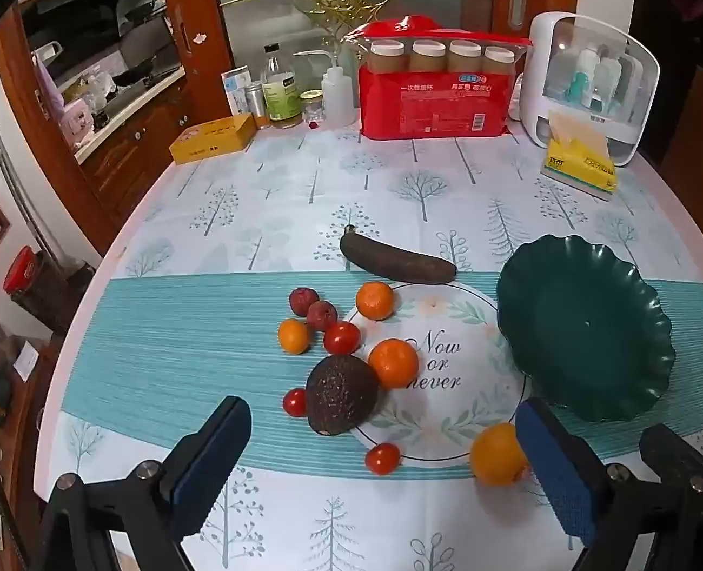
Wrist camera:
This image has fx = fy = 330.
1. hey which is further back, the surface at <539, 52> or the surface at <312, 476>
the surface at <539, 52>
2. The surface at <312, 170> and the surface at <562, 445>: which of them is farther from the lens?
the surface at <312, 170>
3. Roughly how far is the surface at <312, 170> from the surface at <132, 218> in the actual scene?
36.9 cm
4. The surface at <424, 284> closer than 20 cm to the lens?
no
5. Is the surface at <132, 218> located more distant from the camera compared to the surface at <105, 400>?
yes
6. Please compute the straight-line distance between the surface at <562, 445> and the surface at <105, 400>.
44.9 cm
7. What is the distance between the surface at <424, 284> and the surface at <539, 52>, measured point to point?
48.4 cm
